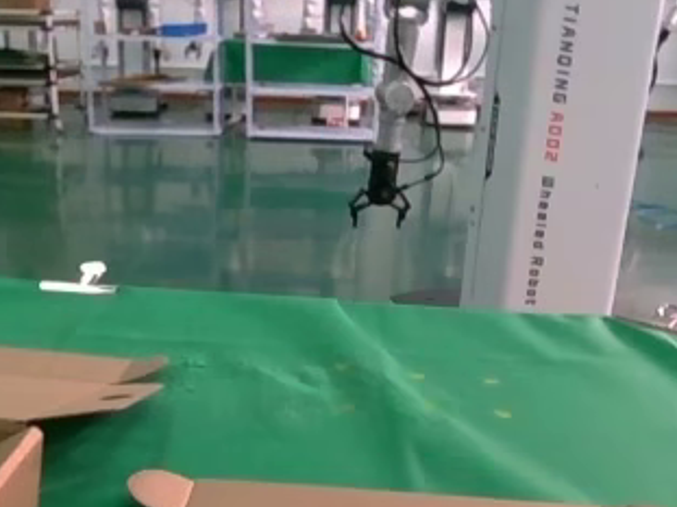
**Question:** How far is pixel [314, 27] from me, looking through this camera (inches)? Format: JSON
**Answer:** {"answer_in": 198.7}

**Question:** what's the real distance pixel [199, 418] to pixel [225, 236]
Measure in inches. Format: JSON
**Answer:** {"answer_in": 106.0}

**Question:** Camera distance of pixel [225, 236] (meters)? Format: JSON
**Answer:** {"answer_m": 3.235}

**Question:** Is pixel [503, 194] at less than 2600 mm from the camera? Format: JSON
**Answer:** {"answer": true}

